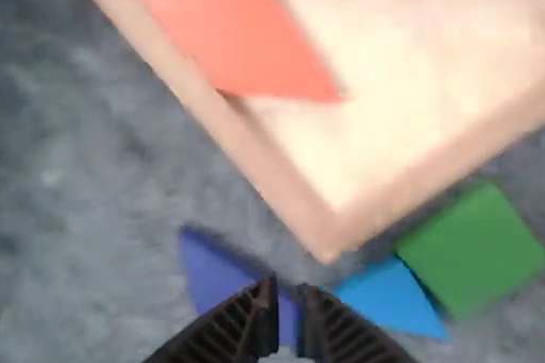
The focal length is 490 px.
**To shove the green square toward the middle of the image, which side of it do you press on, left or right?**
Right.

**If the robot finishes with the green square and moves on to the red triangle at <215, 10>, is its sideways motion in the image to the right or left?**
Left.

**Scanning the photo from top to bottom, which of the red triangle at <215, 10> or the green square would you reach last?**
The green square.

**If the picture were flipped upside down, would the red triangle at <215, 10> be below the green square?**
Yes.

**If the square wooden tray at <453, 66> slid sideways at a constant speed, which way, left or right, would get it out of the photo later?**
Left.

